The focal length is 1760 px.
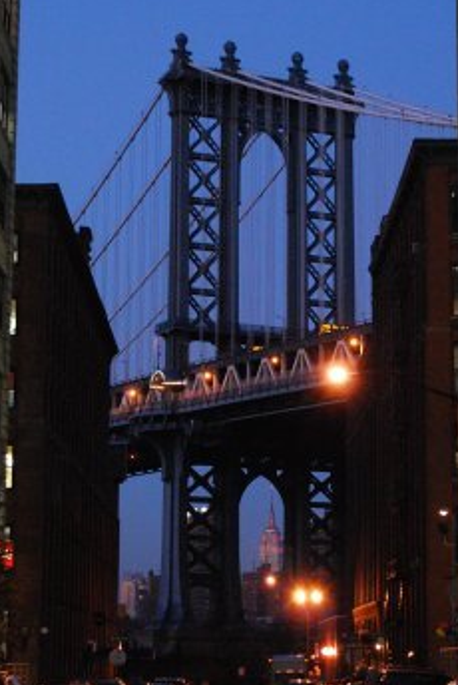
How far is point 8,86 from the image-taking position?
6126cm

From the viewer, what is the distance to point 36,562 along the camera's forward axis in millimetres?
78911

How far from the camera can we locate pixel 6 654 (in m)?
51.6

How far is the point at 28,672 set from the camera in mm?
70412

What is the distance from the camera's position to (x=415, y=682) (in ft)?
105

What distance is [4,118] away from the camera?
6054 centimetres

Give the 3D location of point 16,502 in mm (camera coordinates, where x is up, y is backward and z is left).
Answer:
(-7039, -77858, 9316)

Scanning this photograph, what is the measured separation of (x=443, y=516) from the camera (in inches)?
3122

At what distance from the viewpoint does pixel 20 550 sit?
257ft

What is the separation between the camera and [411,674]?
32.1 m

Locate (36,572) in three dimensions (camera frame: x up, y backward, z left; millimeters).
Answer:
(-10216, -78796, 8536)
